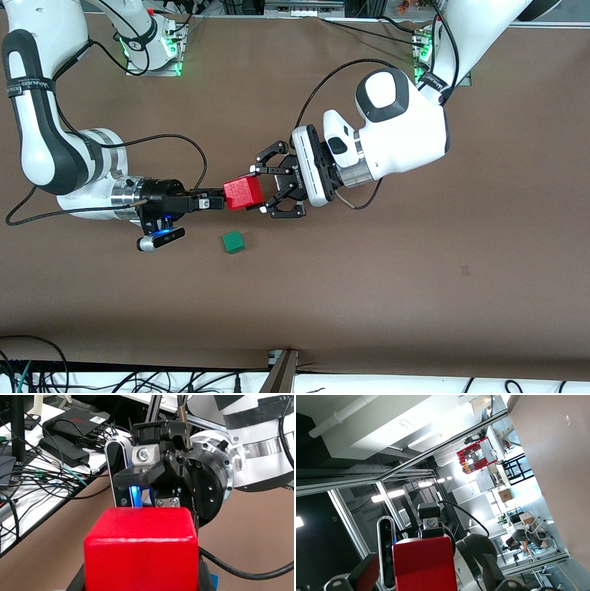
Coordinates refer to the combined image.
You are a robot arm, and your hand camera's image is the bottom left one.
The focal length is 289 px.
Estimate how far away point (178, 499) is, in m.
0.307
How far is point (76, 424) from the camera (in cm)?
123.9
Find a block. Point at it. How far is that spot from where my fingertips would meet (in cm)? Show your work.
Where the fingertips would meet: pixel (144, 576), depth ~ 16.4 cm
Block: pixel (142, 572), depth ~ 12.3 cm
Ahead = object depth - fingertip depth = 12.3 - 16.4 = -4.1 cm
Right of the fingertips ~ 0.2 cm
Down from the fingertips ~ -1.7 cm
Distance = sqrt(ahead**2 + right**2 + down**2) = sqrt((-4.1)**2 + 0.2**2 + (-1.7)**2) = 4.4 cm
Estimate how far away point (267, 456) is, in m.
0.346
